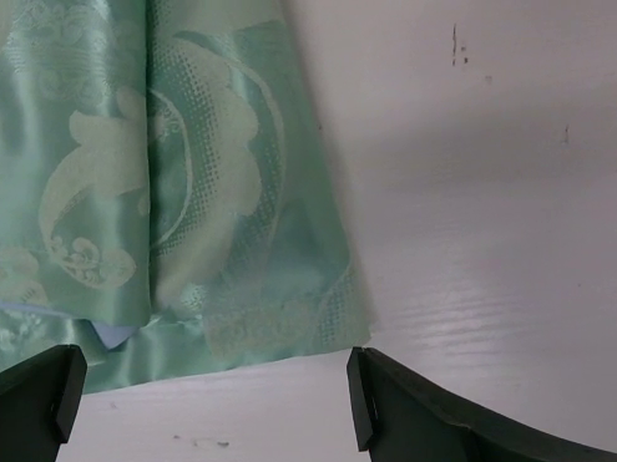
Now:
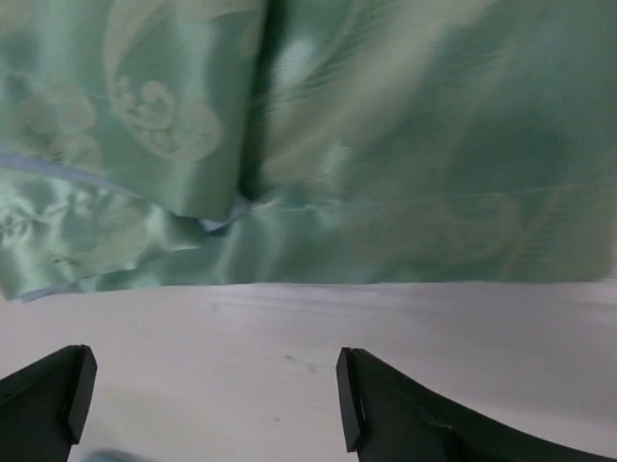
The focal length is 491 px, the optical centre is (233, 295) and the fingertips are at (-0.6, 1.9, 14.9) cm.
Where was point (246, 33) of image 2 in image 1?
[141, 201]
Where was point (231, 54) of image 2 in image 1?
[134, 215]
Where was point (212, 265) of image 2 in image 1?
[115, 374]
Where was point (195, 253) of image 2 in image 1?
[101, 367]
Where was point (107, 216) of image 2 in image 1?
[28, 347]
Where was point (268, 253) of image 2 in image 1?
[155, 358]
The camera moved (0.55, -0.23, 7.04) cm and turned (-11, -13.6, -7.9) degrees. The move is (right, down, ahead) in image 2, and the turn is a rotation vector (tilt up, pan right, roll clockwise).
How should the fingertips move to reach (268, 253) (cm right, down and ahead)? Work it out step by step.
In image 1: (155, 358)
Lens distortion: small
Without the rotation = (155, 358) rotated by (11, 13.6, 7.9) degrees = (271, 260)
Parallax in y = 260 − 253 = 7 px, too small to triangulate
Estimated depth ≈ 18.0 cm
Right of the camera = (x − centre x) × depth ÷ focal length = (268 − 233) × 18.0 ÷ 491 = 1.3 cm
Down from the camera = (y − centre y) × depth ÷ focal length = (253 − 295) × 18.0 ÷ 491 = -1.5 cm
Offset = (right, down, depth) − fingertips = (1.3, -1.5, 18.0) − (-0.6, 1.9, 14.9) = (1.9, -3.4, 3.1) cm
Between the fingers? no
